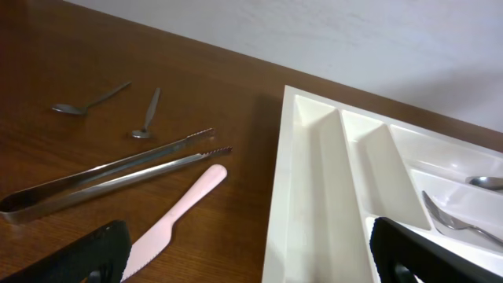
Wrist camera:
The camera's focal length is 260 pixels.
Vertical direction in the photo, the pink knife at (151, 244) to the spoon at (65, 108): up.
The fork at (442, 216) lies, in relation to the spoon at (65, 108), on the right side of it in the image.
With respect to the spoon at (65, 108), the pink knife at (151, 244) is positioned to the right in the frame.
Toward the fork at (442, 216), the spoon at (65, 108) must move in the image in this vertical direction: down.
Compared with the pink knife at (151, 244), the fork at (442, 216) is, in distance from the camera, farther.
